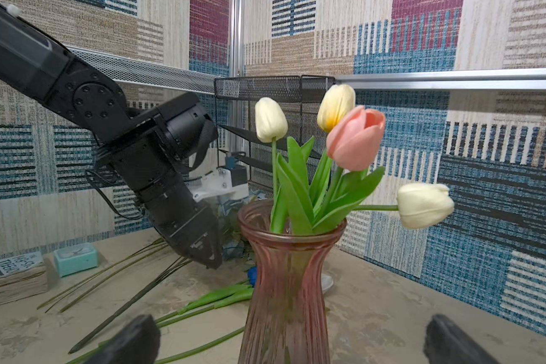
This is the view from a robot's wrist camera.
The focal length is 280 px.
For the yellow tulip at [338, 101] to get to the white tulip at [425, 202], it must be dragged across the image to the right.
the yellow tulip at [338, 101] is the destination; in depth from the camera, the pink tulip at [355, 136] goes farther
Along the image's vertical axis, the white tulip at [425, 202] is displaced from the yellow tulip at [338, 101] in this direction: down.
